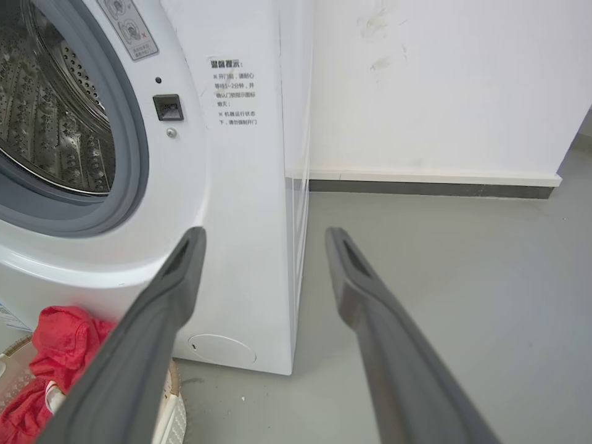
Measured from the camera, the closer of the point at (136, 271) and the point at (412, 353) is the point at (412, 353).
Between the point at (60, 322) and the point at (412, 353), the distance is 49 centimeters.
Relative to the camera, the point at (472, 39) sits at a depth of 69 centimeters.
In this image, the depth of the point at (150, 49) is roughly 22 centimeters.
